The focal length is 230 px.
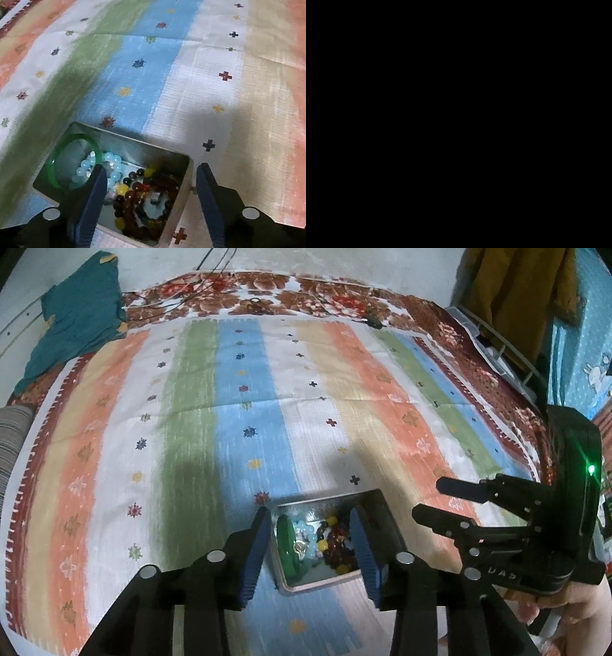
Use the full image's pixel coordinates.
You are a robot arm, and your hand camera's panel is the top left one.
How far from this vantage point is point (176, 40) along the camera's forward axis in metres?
0.387

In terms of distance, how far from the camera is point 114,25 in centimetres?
44.3

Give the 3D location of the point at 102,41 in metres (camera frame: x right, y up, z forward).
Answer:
(-0.097, 0.158, 0.416)

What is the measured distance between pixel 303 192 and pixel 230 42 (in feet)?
0.883

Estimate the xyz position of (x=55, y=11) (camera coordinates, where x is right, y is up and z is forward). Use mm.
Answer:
(-267, 303, 530)

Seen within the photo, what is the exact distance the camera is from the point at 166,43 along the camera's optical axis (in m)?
0.386

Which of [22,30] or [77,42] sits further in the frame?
[22,30]

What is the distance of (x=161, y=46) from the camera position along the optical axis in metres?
0.384

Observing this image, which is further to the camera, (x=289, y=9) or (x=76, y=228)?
(x=289, y=9)

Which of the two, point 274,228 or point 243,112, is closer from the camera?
point 274,228

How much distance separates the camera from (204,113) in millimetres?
301

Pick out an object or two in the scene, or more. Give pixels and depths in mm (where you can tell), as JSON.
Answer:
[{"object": "striped bedcover", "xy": [268, 66], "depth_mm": 325}, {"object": "green bangle", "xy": [59, 167]}]

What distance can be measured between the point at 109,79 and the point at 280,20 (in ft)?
1.188

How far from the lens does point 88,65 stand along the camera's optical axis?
38.7 centimetres

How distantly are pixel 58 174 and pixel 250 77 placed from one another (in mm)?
293

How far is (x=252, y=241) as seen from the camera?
0.063 meters

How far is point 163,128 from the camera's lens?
0.986 ft

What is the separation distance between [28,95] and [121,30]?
0.719 ft
